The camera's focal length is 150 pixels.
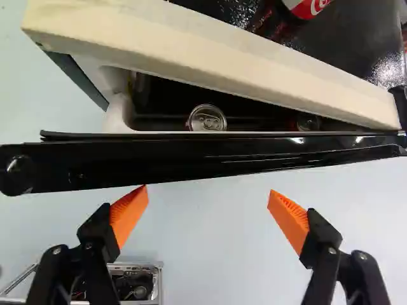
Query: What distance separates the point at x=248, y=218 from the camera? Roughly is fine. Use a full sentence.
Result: Along the camera's viewing axis, the point at x=248, y=218 is 1048 mm out.
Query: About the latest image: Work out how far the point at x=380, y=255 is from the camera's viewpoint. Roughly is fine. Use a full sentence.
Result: The camera sees the point at x=380, y=255 at a depth of 1434 mm.
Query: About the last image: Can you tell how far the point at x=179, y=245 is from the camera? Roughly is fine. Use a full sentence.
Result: The camera is separated from the point at x=179, y=245 by 901 mm.
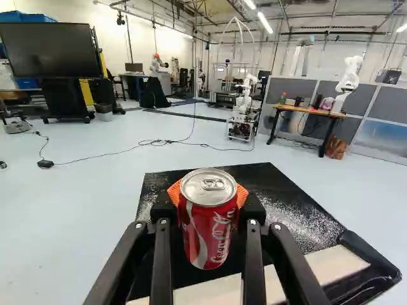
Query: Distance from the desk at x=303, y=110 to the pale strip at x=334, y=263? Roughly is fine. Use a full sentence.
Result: The segment joining the pale strip at x=334, y=263 and the desk at x=303, y=110 has a length of 2844 mm.
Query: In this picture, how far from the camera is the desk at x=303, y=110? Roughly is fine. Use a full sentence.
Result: In this image, the depth of the desk at x=303, y=110 is roughly 2549 mm.
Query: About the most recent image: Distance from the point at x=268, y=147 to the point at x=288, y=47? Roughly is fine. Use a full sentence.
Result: The point at x=268, y=147 lies at a distance from the point at x=288, y=47 of about 6344 mm.
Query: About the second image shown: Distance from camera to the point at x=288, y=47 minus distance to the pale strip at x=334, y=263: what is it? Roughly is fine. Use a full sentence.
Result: The distance from the camera to the point at x=288, y=47 exceeds that to the pale strip at x=334, y=263 by 6210 mm.
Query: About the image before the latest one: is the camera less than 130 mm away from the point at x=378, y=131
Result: nope
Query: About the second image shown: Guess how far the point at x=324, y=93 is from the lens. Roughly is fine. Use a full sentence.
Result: The camera sees the point at x=324, y=93 at a depth of 2651 mm.
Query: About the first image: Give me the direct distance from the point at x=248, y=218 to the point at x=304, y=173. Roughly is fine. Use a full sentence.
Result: The 3D distance between the point at x=248, y=218 and the point at x=304, y=173 comes to 585 mm.
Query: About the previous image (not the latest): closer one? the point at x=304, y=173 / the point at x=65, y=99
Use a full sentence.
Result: In the comparison between the point at x=304, y=173 and the point at x=65, y=99, the closer to the camera is the point at x=65, y=99.
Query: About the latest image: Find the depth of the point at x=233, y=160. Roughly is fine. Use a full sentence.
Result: The distance between the camera and the point at x=233, y=160 comes out to 2316 mm.
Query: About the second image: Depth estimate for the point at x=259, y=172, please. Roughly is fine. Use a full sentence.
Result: Relative to the camera, the point at x=259, y=172 sits at a depth of 544 mm.
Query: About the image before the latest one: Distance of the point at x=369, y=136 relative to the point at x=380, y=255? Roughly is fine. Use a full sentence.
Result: In the real scene, the point at x=380, y=255 and the point at x=369, y=136 are separated by 2135 mm, point to point.
